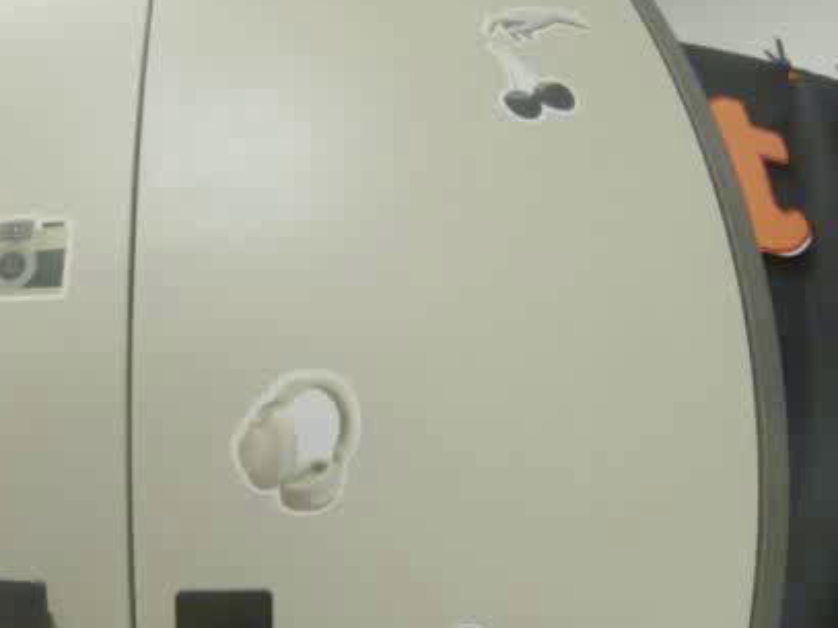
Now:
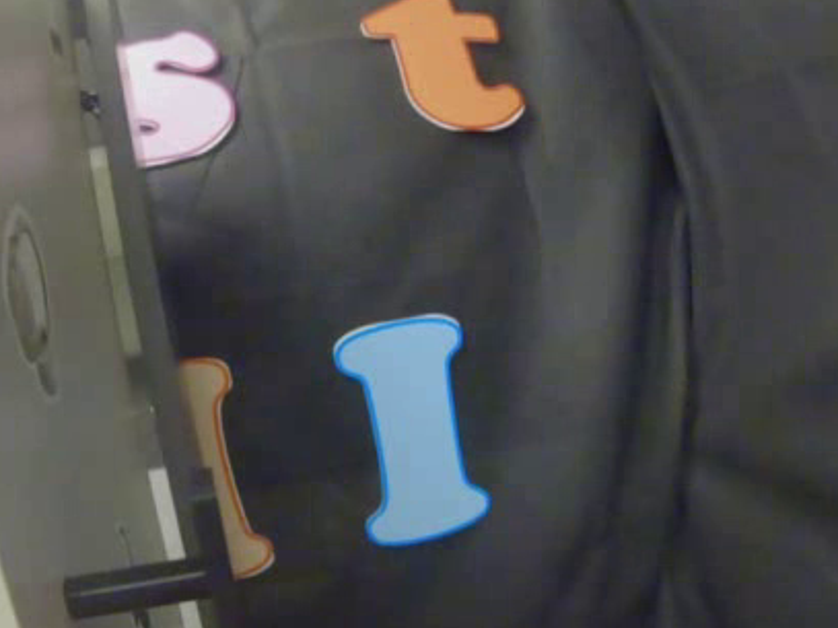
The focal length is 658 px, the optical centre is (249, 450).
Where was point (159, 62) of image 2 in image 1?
hidden
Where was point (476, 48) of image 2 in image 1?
[771, 167]
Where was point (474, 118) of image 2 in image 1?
[775, 240]
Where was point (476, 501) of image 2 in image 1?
hidden
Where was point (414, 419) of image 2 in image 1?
hidden
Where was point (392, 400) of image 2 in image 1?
hidden
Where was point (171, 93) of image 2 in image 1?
hidden
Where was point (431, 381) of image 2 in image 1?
hidden
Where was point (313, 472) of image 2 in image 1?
hidden
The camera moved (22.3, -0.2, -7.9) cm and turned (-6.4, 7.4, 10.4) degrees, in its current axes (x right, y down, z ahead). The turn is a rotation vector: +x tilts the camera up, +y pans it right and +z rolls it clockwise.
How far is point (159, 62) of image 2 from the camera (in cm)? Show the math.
Same point in image 1: hidden, so can't triangulate
Estimated depth ≈ 71.8 cm
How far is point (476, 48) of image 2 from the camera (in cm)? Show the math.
Same point in image 1: (771, 167)
Lens distortion: too large to triangulate
Estimated depth ≈ 70.0 cm
